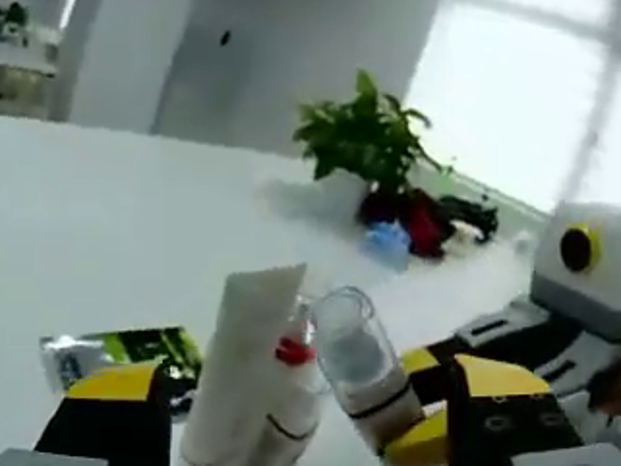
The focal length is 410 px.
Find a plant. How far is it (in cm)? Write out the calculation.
Pixel: (364, 138)
Endpoints: (345, 103), (398, 194)
Apparent size = sqrt((398 - 345)^2 + (194 - 103)^2) = 105 px
Physical size: about 27.5 cm
Distance = focal length * physical size / apparent size = 410 * 27.5 / 105 = 107.4 cm
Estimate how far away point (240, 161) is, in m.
1.305
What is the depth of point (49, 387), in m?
0.263
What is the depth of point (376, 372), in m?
0.139
